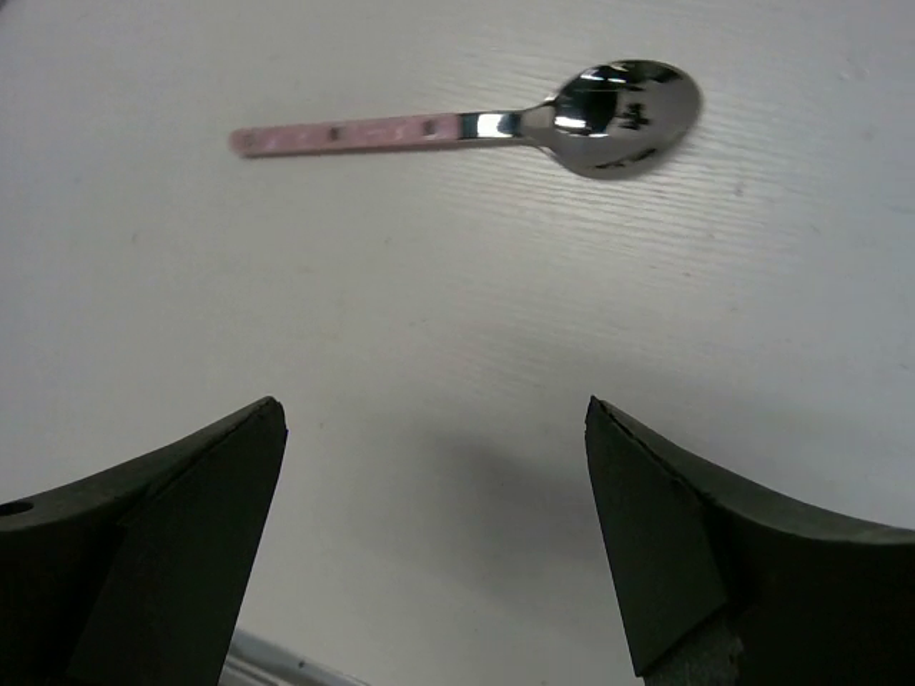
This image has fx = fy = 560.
Operator: Teleop check — nudging the hand 19cm forward, would it still be short of the spoon seen at (621, 113)? Yes or no?
Robot: no
Operator: Within 4.3cm, is the end effector aimed at the spoon seen at (621, 113)? Yes or no?
Robot: no
